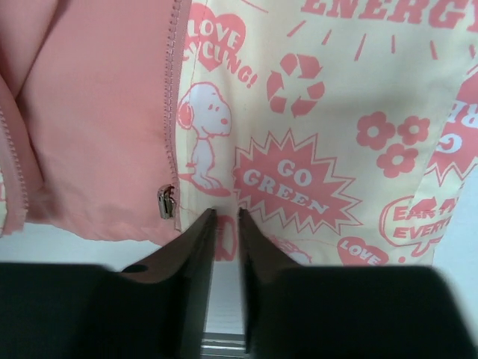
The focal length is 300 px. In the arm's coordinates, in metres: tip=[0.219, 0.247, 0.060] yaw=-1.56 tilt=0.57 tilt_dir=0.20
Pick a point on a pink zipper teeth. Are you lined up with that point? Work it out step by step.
Pink zipper teeth: at (16, 187)
Going straight down, the gripper lands at: (227, 207)
Offset right in the image ≈ -0.122 m
Offset up in the image ≈ 0.007 m
Image right, in the arm's axes = (cos(yaw), sin(yaw)) = (cos(-1.56), sin(-1.56)) = (0.011, -1.000)
Image up, in the arm's axes = (-sin(yaw), cos(yaw)) = (1.000, 0.011)
Move = offset right * image right + offset up * image up = -0.122 * (0.011, -1.000) + 0.007 * (1.000, 0.011) = (0.006, 0.122) m
Goal = tip + move = (0.219, 0.247) + (0.006, 0.122) = (0.225, 0.369) m
Length of the move = sqrt(0.006^2 + 0.122^2) = 0.122 m
Lined up (within 0.02 m)? 0.122 >= 0.02, so no
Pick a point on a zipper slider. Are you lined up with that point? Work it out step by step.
Zipper slider: at (166, 202)
Going straight down, the gripper lands at: (227, 207)
Offset right in the image ≈ -0.038 m
Offset up in the image ≈ -0.004 m
Image right, in the arm's axes = (cos(yaw), sin(yaw)) = (cos(-1.56), sin(-1.56)) = (0.011, -1.000)
Image up, in the arm's axes = (-sin(yaw), cos(yaw)) = (1.000, 0.011)
Move = offset right * image right + offset up * image up = -0.038 * (0.011, -1.000) + (-0.004) * (1.000, 0.011) = (-0.004, 0.038) m
Goal = tip + move = (0.219, 0.247) + (-0.004, 0.038) = (0.215, 0.285) m
Length of the move = sqrt((-0.004)^2 + 0.038^2) = 0.038 m
Lined up (within 0.02 m)? 0.038 >= 0.02, so no
